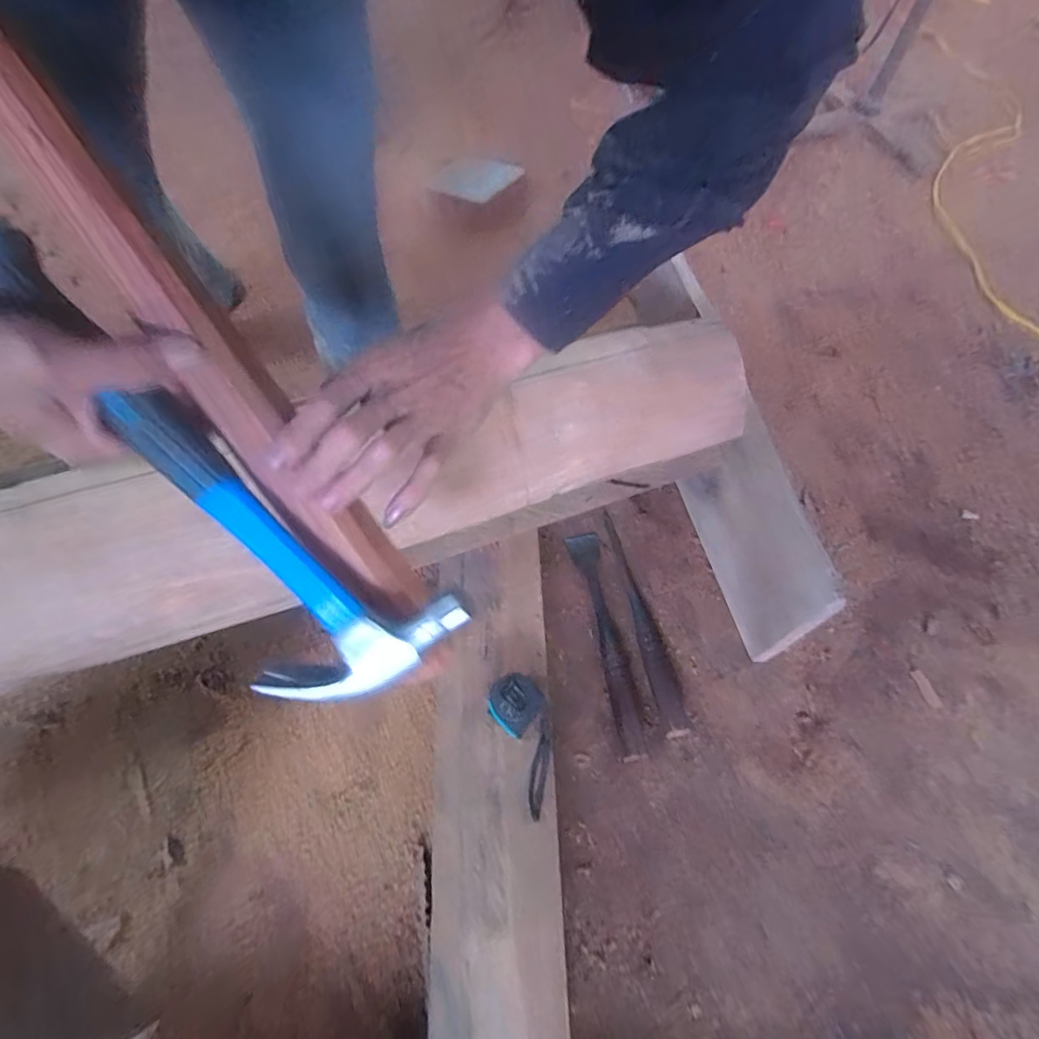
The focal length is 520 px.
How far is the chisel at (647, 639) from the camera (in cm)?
80.4
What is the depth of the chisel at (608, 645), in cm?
79.1
